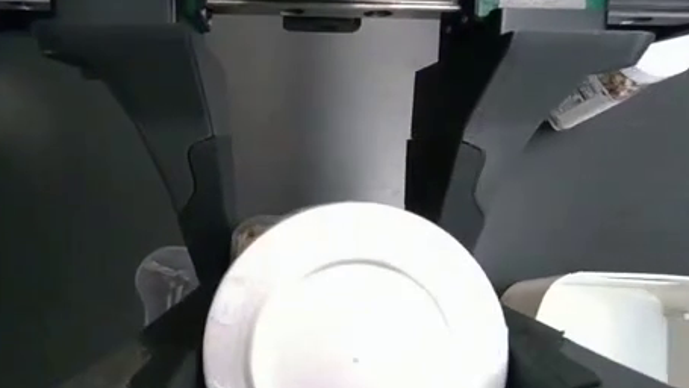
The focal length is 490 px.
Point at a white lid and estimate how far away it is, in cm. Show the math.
Pixel: (356, 346)
Edges: (205, 343), (506, 343)
Apparent span = 506 - 205 = 301 px
Real span ~ 4.5 cm
Distance from the camera = focal length * real span / apparent span = 490 * 4.5 / 301 = 7.3 cm
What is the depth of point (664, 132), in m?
0.382
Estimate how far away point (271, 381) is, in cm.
7.0
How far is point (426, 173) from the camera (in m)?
0.119
